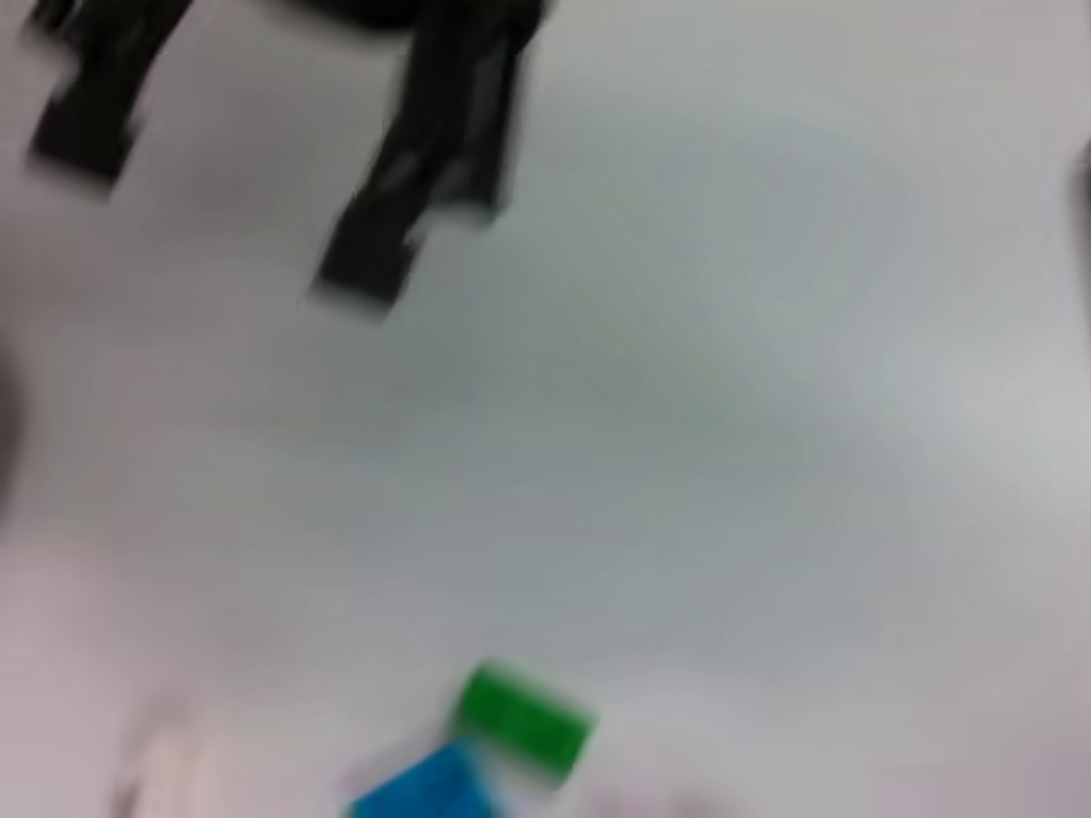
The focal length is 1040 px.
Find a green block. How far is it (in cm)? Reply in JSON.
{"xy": [529, 720], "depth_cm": 25.3}
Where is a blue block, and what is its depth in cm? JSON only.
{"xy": [440, 788], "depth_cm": 24.1}
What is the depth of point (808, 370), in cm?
31.8
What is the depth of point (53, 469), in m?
0.28
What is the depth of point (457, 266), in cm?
32.1
